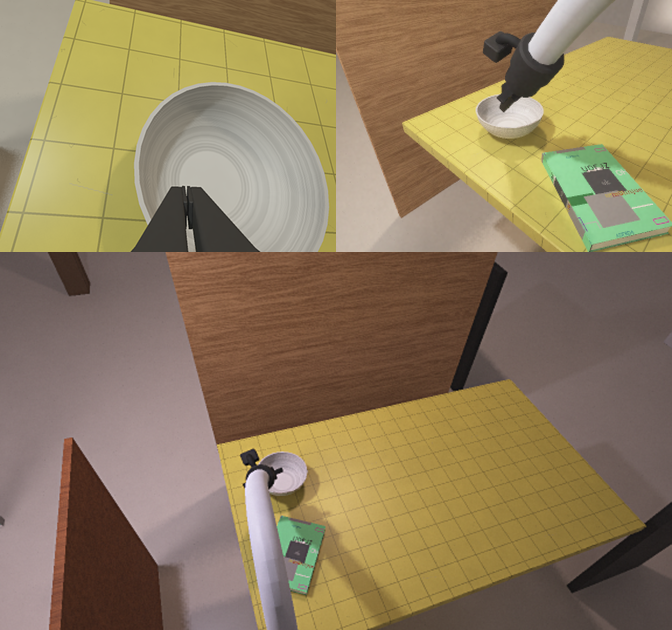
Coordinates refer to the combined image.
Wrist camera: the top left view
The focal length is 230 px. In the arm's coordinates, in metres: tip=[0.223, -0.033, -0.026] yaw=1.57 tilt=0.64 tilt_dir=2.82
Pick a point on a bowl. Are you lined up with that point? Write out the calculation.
Bowl: pixel (236, 165)
Going straight down, the gripper lands at: (160, 209)
Gap right in the picture ≈ 0.074 m
Gap up in the picture ≈ 0.043 m
Picture right, in the arm's axes = (cos(yaw), sin(yaw)) = (cos(1.57), sin(1.57)) = (0.001, 1.000)
Picture up, in the arm's axes = (-sin(yaw), cos(yaw)) = (-1.000, 0.001)
Move = gap right × picture right + gap up × picture up = 0.074 × (0.001, 1.000) + 0.043 × (-1.000, 0.001) = (-0.043, 0.074) m
New position = tip + move = (0.223, -0.033) + (-0.043, 0.074) = (0.180, 0.041) m
Length of the move = √((-0.043)² + 0.074²) = 0.086 m
Lined up (within 0.02 m)? 0.086 ≥ 0.02, so no
